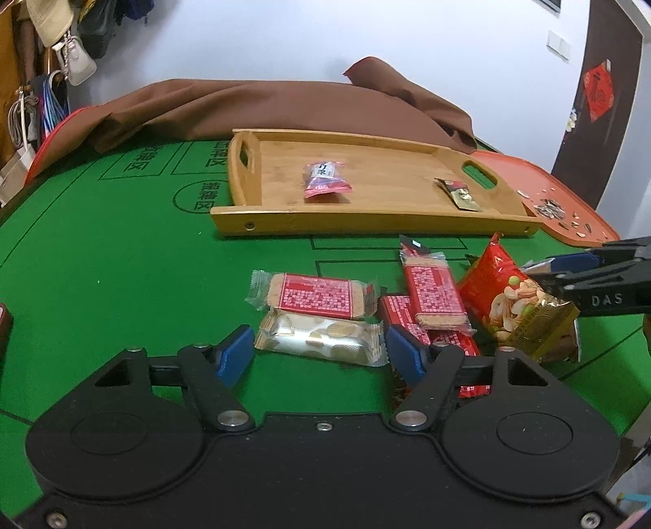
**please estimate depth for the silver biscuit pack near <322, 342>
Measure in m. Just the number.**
0.161

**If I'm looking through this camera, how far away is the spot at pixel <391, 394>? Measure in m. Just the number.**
0.154

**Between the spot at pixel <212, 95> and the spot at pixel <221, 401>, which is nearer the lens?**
spot at pixel <221, 401>

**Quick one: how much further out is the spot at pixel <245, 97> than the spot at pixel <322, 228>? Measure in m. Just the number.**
0.179

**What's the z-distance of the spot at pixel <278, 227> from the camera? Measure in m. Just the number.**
0.248

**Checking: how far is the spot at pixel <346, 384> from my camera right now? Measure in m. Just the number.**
0.157

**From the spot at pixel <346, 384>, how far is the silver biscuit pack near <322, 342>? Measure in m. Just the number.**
0.028

